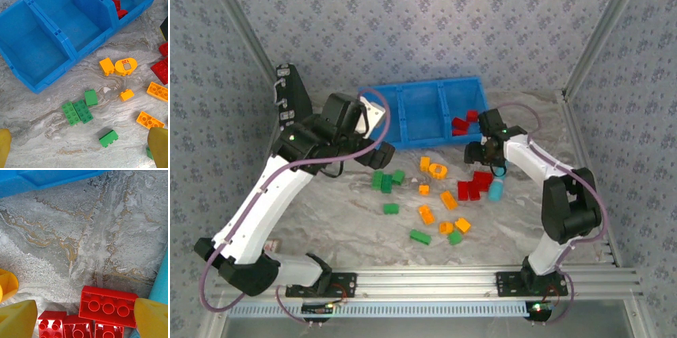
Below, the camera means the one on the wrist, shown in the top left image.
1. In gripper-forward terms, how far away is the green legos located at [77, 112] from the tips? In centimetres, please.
24.8
